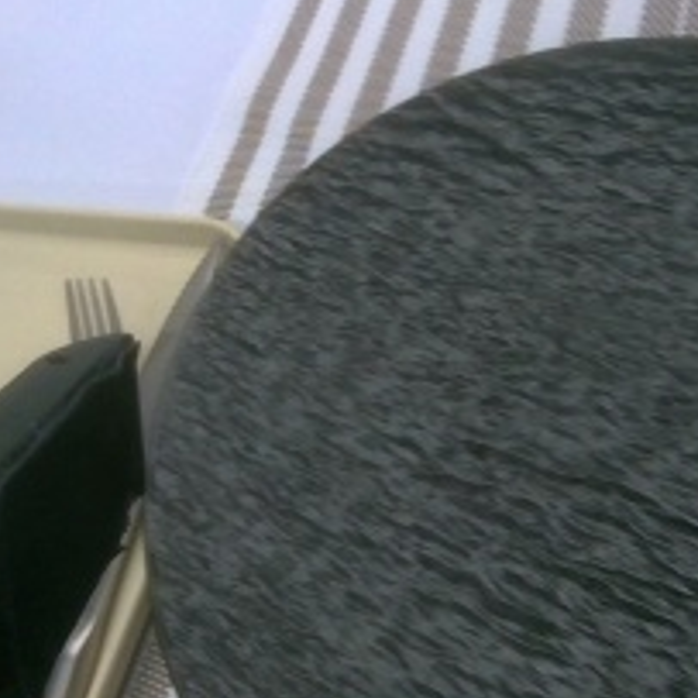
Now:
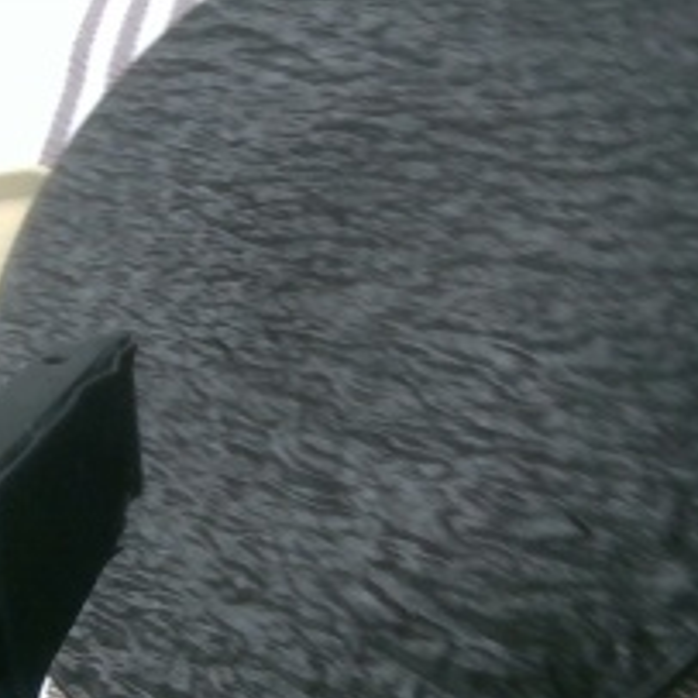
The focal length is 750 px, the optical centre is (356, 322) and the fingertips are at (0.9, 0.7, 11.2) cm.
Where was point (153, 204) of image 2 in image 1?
[347, 286]
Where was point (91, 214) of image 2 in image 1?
[280, 285]
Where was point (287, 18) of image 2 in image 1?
[513, 127]
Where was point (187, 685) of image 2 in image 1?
out of view
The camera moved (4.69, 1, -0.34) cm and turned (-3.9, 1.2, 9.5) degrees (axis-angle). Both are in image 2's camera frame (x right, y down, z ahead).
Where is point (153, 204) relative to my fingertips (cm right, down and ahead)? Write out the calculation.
Match in image 1: (347, 286)
Lens distortion: small
With the camera's turn undone = (347, 286) rotated by (3.9, -1.2, -9.5) degrees = (321, 238)
Disparity in x = 321 − 153 = 168 px
Pixels from centre = 321 − 356 = -35 px
Depth = (focal length × move right − pixels from centre × move ahead) / disparity = (750 × 4.69 − (-35) × (-0.34)) / 168 = (3517.5 − 11.9) / 168 = 3505.6 / 168 = 20.9 cm
Right of the camera = (x − centre x) × depth / focal length = (153 − 356) × 20.9 / 750 = -5.7 cm
Down from the camera = (y − centre y) × depth / focal length = (204 − 322) × 20.9 / 750 = -3.3 cm
Offset = (right, down, depth) − fingertips = (-5.7, -3.3, 20.9) − (0.9, 0.7, 11.2) = (-6.6, -4.0, 9.7) cm
Between the fingers? no
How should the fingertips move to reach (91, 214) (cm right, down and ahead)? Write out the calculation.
Match in image 1: (280, 285)
Lens distortion: small
With the camera's turn undone = (280, 285) rotated by (3.9, -1.2, -9.5) degrees = (254, 248)
Disparity in x = 254 − 91 = 163 px
Pixels from centre = 254 − 356 = -102 px
Depth = (focal length × move right − pixels from centre × move ahead) / disparity = (750 × 4.69 − (-102) × (-0.34)) / 163 = (3517.5 − 34.68) / 163 = 3482.82 / 163 = 21.4 cm
Right of the camera = (x − centre x) × depth / focal length = (91 − 356) × 21.4 / 750 = -7.6 cm
Down from the camera = (y − centre y) × depth / focal length = (214 − 322) × 21.4 / 750 = -3.1 cm
Offset = (right, down, depth) − fingertips = (-7.6, -3.1, 21.4) − (0.9, 0.7, 11.2) = (-8.5, -3.8, 10.2) cm
Between the fingers? no
